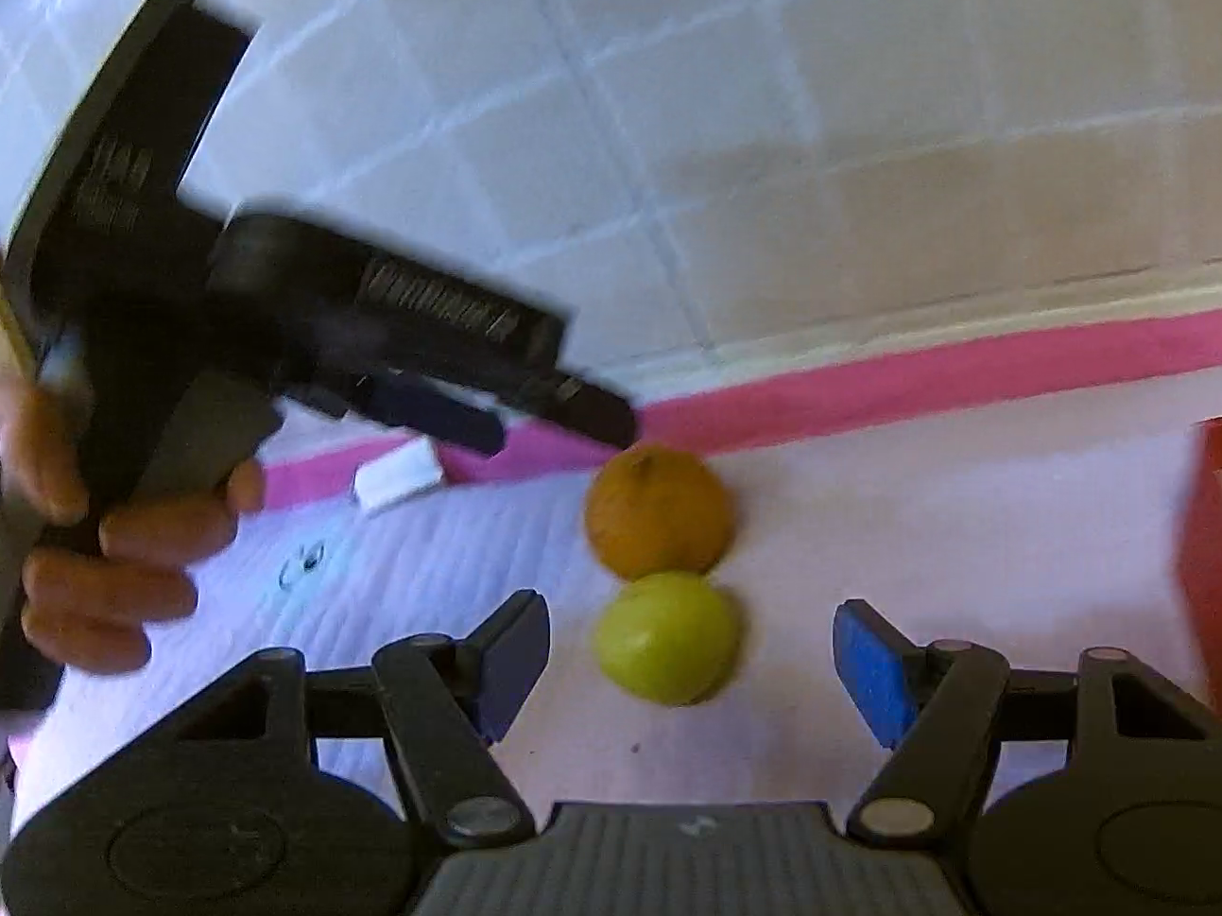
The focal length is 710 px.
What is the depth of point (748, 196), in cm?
28.0
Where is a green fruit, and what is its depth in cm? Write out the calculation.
Position in the image: (667, 638)
Edge pixels: (613, 600), (727, 676)
Span in the image = √((727 − 613)² + (676 − 600)²) = 137 px
Real span ≈ 4.8 cm
Depth = focal length × real span / span in the image = 710 × 4.8 / 137 = 24.9 cm
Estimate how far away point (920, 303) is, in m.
0.30
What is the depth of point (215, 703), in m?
0.07
